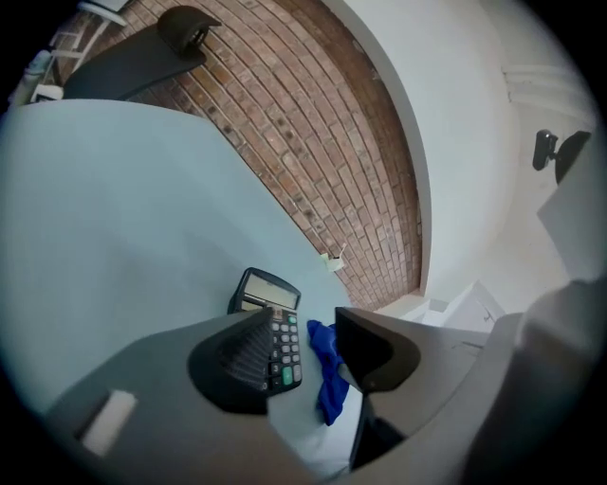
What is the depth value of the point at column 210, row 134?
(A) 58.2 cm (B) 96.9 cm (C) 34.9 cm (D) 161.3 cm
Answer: (C) 34.9 cm
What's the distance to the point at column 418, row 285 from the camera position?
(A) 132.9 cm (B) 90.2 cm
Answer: (A) 132.9 cm
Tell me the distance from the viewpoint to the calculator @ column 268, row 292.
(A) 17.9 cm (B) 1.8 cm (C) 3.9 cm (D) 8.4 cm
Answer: (A) 17.9 cm
